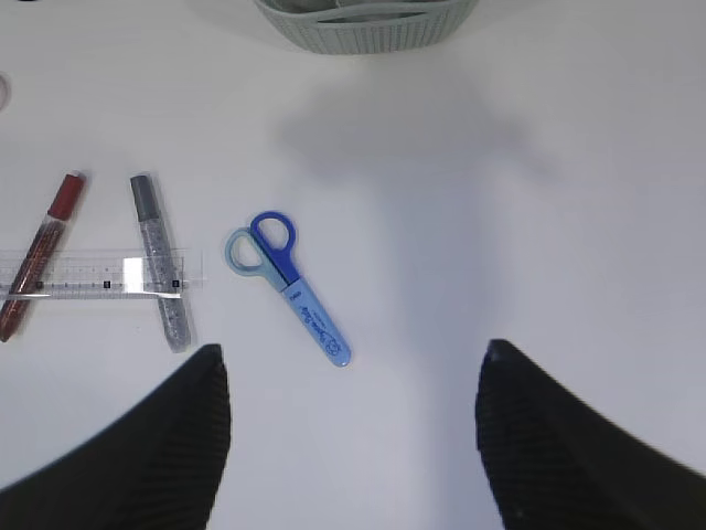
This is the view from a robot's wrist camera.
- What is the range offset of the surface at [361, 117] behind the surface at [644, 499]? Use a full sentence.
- The surface at [361, 117] is more remote from the camera than the surface at [644, 499] by 0.328 m.
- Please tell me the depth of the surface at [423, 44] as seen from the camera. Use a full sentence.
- The camera depth at the surface at [423, 44] is 0.382 m.
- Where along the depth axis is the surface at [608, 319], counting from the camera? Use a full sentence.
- The camera depth at the surface at [608, 319] is 0.372 m.
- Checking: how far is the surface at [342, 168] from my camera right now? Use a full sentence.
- The surface at [342, 168] lies at roughly 0.393 m from the camera.
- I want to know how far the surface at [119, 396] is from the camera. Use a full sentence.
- The z-distance from the camera to the surface at [119, 396] is 0.398 m.
